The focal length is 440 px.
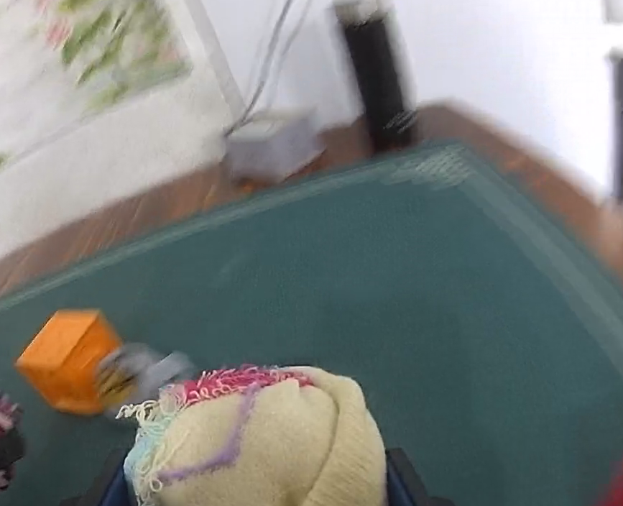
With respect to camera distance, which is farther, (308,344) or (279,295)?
(279,295)

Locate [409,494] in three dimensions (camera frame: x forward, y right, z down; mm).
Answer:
(87, 23, 53)

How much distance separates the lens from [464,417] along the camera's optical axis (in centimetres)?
20.9

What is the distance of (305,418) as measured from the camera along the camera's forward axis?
96mm

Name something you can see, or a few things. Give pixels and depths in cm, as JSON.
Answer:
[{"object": "mat", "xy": [443, 297], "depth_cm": 28.9}, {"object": "cream sock ball", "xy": [274, 492], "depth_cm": 8.7}]

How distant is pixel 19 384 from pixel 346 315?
0.989 ft

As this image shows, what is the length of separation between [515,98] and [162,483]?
30.67 inches

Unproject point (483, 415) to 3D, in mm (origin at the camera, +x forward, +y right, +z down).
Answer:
(208, 93, 80)

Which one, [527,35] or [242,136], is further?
[527,35]

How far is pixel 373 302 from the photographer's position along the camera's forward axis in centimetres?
30.2

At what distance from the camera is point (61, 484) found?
0.737 feet

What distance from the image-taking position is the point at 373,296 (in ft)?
1.01

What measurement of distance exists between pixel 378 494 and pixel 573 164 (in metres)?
0.86

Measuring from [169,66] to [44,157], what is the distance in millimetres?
249

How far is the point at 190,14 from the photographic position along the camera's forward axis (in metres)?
0.55

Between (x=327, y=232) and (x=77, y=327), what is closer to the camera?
(x=77, y=327)

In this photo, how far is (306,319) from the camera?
0.30 metres

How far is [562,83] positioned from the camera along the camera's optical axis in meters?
0.67
